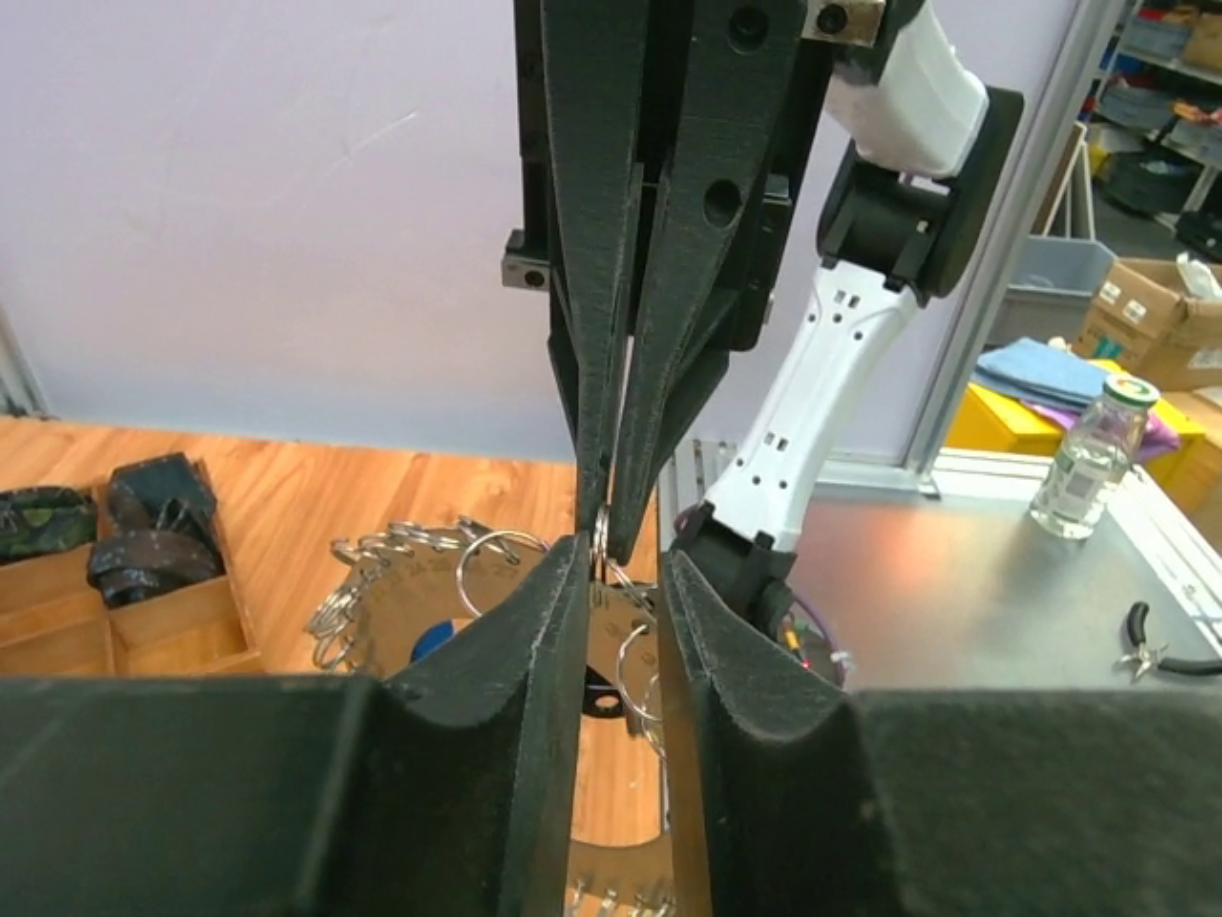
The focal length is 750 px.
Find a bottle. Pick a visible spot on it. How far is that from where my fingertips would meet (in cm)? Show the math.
Where the fingertips would meet: at (619, 558), depth ≈ 14.9 cm
Bottle: at (1096, 453), depth ≈ 72.5 cm
Forward = object depth - fingertip depth = 72.5 - 14.9 = 57.6 cm
Right of the fingertips ≈ 46.6 cm
Down from the fingertips ≈ -3.0 cm
Total distance = √(forward² + right² + down²) = √(57.6² + 46.6² + (-3.0)²) = 74.2 cm
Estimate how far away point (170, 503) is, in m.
0.595
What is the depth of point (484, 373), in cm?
81.5
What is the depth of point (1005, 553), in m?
0.754
